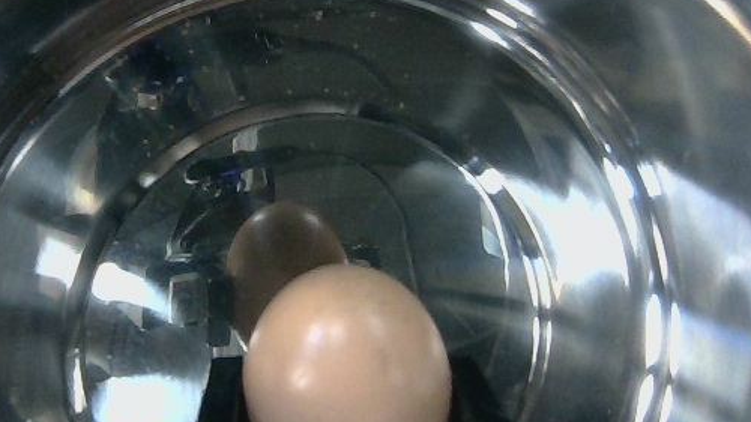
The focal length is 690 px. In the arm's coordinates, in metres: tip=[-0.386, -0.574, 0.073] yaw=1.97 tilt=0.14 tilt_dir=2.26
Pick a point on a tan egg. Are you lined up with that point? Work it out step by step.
Tan egg: at (347, 380)
Going straight down, the gripper lands at: (341, 399)
Offset right in the picture ≈ -0.006 m
Offset up in the picture ≈ 0.019 m
Picture right, in the arm's axes = (cos(yaw), sin(yaw)) = (cos(1.97), sin(1.97)) = (-0.389, 0.921)
Picture up, in the arm's axes = (-sin(yaw), cos(yaw)) = (-0.921, -0.389)
Move = offset right · picture right + offset up · picture up = -0.006 · (-0.389, 0.921) + 0.019 · (-0.921, -0.389) = (-0.015, -0.013) m
Target = tip + move = (-0.386, -0.574) + (-0.015, -0.013) = (-0.401, -0.587) m
Distance to move = √((-0.015)² + (-0.013)²) = 0.01985 m
Lined up (within 0.02 m)? 0.01985 < 0.02, so yes
